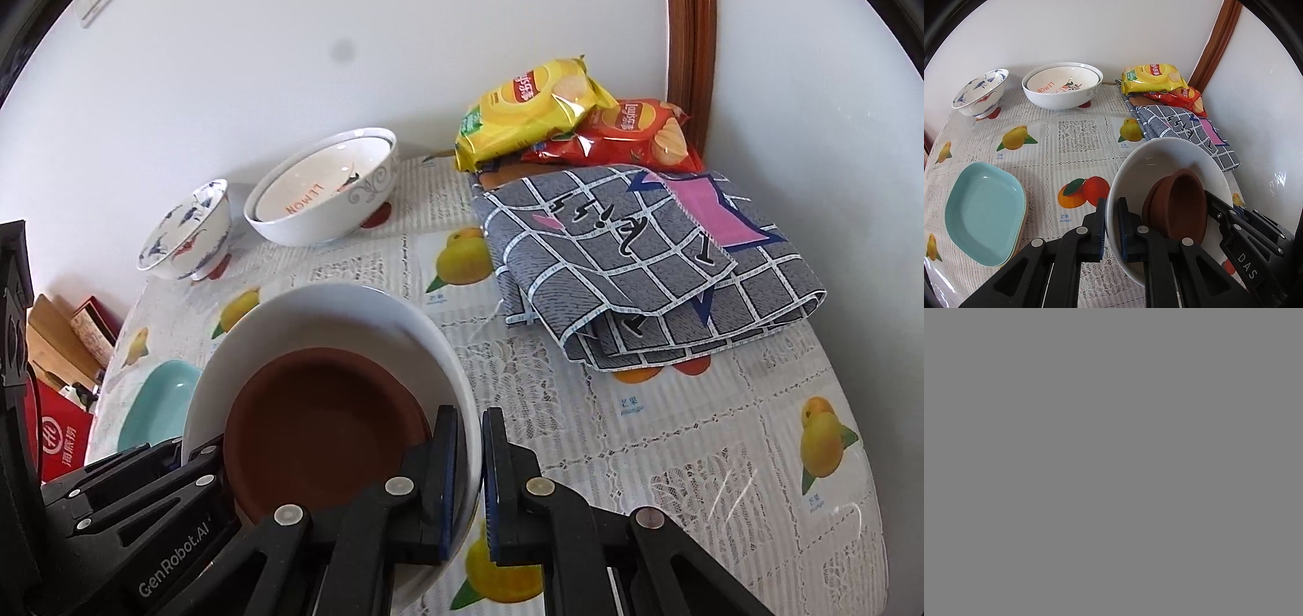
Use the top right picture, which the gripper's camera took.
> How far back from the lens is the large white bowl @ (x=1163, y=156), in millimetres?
126
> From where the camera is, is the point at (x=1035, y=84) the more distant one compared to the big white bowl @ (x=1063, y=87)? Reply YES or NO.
NO
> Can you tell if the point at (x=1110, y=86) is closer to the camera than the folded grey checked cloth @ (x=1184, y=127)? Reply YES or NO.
NO
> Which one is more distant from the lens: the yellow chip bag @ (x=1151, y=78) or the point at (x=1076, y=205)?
yellow chip bag @ (x=1151, y=78)
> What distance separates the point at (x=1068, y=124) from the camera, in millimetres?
282
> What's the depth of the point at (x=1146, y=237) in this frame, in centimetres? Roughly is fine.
7
